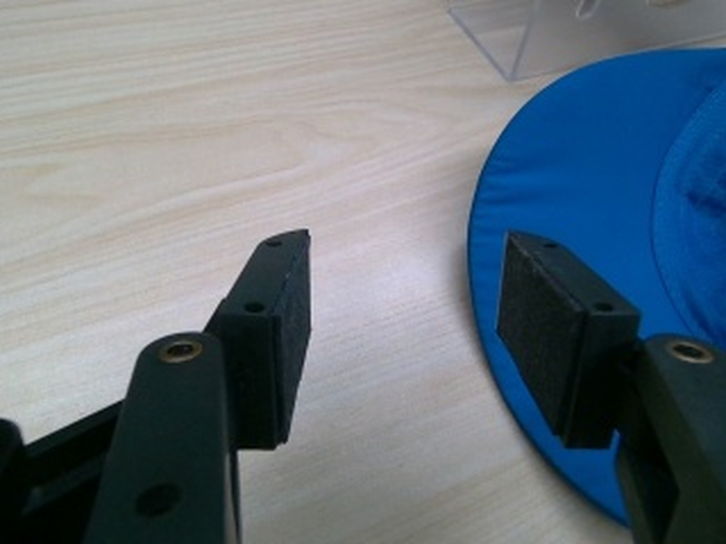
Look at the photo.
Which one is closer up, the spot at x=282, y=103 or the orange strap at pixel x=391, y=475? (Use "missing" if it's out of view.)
missing
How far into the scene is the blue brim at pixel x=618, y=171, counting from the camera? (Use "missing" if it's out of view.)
About 16.3 cm.
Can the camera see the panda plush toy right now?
No
